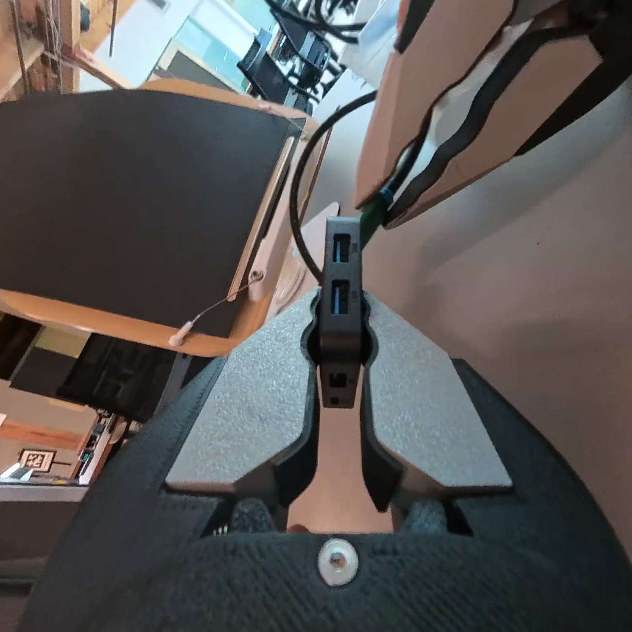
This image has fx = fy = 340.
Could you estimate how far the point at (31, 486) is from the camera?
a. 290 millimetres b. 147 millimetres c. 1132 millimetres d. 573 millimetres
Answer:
d
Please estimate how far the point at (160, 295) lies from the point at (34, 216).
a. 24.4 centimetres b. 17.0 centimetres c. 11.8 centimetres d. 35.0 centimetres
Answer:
b
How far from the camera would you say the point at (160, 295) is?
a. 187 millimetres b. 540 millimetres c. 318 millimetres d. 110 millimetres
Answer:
c
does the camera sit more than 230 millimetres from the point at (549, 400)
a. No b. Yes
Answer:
a
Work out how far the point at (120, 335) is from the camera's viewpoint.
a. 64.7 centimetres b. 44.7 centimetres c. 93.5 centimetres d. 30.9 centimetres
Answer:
d
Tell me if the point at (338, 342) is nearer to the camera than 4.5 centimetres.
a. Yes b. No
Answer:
b
